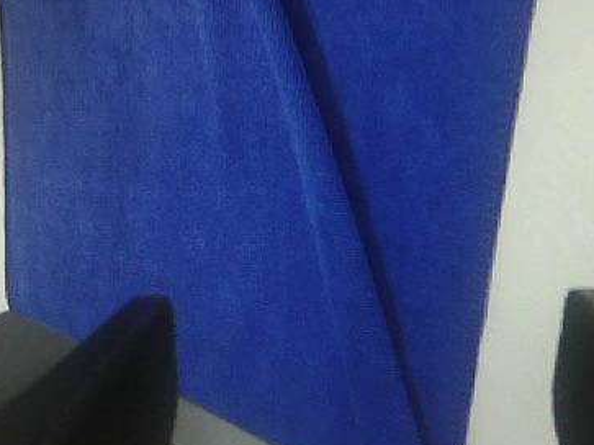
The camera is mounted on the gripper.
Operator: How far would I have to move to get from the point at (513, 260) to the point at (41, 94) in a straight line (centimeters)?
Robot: 25.5 cm
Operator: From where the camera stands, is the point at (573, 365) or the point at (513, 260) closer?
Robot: the point at (573, 365)
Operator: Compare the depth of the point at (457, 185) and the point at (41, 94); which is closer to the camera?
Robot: the point at (457, 185)
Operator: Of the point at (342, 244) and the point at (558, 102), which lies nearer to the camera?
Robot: the point at (558, 102)
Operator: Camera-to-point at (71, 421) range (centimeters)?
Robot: 8.7 cm
